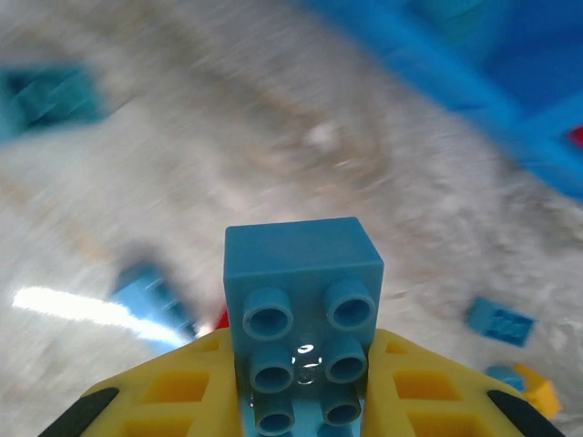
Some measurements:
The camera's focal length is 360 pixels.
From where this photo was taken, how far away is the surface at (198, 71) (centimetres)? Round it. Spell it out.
twenty-two centimetres
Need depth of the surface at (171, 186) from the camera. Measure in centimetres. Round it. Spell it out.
twenty-two centimetres
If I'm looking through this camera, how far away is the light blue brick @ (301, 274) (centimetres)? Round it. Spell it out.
seven centimetres
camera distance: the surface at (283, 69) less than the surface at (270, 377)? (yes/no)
no
